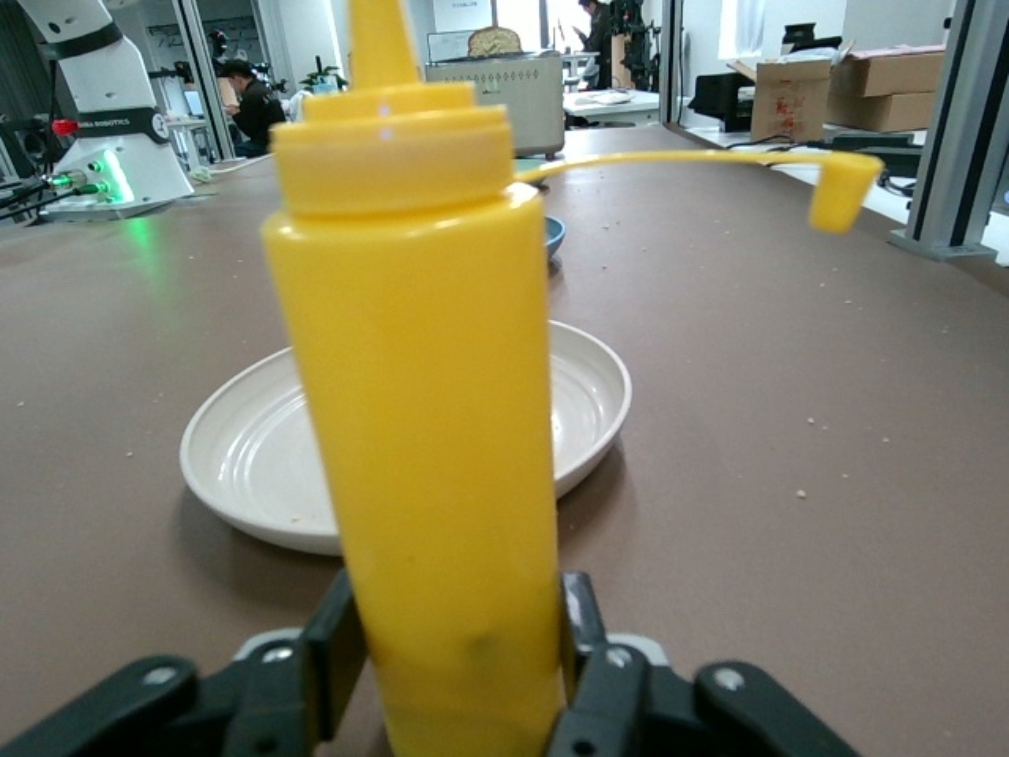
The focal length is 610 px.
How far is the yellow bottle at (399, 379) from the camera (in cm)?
9.9
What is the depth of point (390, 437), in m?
0.094
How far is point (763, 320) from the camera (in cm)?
39.2
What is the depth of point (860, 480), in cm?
24.0
